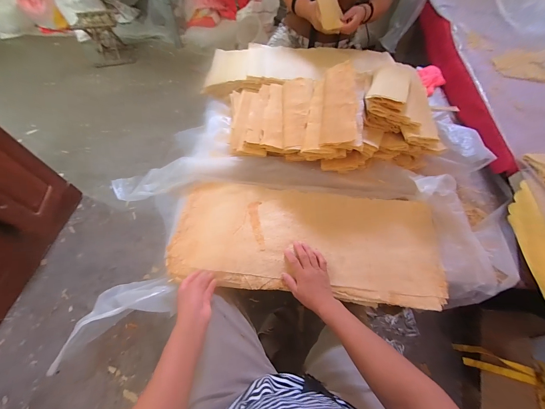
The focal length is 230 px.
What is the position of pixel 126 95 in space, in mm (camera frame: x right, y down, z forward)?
(-1052, -788, 1687)

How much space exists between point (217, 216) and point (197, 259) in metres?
0.13

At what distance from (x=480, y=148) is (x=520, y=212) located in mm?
197

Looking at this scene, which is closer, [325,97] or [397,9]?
[325,97]

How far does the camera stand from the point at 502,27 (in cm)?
114.6

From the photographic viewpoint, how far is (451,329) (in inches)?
36.28

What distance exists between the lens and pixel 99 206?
1231mm

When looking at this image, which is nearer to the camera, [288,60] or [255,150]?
[255,150]

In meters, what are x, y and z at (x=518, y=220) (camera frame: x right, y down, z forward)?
(0.654, 0.043, 0.622)

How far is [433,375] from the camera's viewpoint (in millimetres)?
890

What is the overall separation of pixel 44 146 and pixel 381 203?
215.1 centimetres

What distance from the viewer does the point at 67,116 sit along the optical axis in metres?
1.64

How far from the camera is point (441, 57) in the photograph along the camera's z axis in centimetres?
111.1

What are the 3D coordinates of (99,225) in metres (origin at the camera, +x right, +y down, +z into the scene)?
(-0.867, 0.103, 1.174)

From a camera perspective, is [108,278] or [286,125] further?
[108,278]

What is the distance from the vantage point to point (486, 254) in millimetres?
610

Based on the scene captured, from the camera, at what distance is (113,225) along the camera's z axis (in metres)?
1.18

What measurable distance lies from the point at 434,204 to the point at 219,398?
70.8 centimetres

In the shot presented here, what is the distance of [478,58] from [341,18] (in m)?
0.62

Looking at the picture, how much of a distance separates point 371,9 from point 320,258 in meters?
1.09

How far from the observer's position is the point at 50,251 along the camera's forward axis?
108.3cm

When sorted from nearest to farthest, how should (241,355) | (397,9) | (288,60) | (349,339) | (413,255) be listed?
1. (349,339)
2. (241,355)
3. (413,255)
4. (288,60)
5. (397,9)

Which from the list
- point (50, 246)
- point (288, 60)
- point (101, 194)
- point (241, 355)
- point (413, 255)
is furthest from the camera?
point (101, 194)
